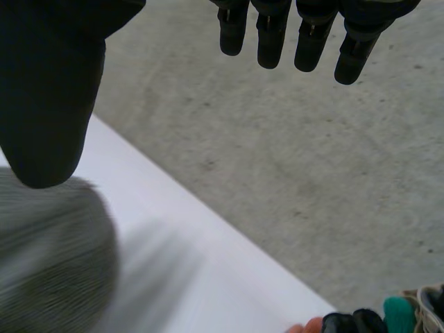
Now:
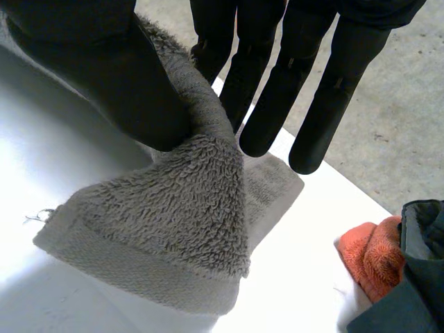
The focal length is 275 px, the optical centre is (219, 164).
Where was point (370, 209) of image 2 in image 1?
[294, 294]
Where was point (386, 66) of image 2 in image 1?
[300, 145]
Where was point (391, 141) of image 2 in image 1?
[310, 218]
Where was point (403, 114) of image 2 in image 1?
[319, 192]
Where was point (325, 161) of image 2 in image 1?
[247, 238]
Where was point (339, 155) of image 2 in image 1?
[262, 231]
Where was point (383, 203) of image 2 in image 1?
[307, 281]
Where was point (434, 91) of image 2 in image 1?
[343, 171]
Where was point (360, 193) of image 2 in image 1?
[284, 274]
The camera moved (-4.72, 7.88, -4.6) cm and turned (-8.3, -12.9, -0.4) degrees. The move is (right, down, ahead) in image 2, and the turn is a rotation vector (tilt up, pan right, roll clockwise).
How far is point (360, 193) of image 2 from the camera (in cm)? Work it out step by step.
Same point in image 1: (284, 274)
Lens distortion: small
With the camera's turn undone = (284, 274) rotated by (8.3, 12.9, 0.4) degrees = (349, 237)
Shift in y = 237 − 193 = 44 px
Pixels from centre = 237 − 164 = 73 px
Depth = (focal length × move down − pixels from centre × move ahead) / shift = (275 × 7.88 − 73 × (-4.6)) / 44 = (2167 − (-335.8)) / 44 = 2502.8 / 44 = 56.9 cm
